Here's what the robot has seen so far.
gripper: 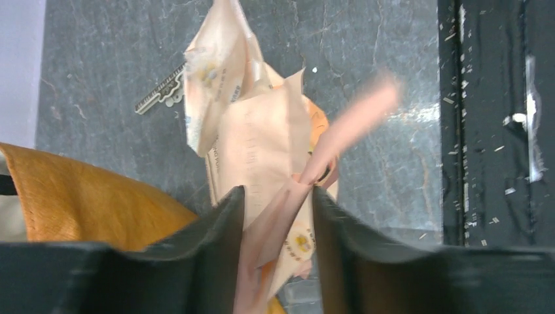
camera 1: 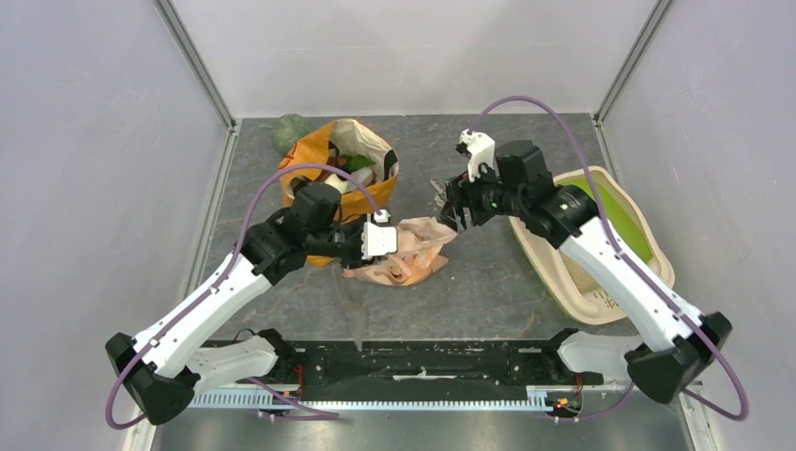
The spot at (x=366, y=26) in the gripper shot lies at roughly 36.4 centimetres from the camera.
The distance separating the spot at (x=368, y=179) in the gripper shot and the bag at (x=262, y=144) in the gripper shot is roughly 22.2 centimetres.
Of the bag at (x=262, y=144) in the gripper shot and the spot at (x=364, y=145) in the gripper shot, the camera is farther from the spot at (x=364, y=145) in the gripper shot.
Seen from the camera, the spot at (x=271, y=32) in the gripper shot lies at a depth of 40.5 centimetres.
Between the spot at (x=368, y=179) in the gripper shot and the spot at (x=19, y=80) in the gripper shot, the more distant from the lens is the spot at (x=19, y=80) in the gripper shot.
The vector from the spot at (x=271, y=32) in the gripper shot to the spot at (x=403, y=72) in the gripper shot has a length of 19.1 centimetres.
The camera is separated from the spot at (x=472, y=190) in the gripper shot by 31.3 centimetres.
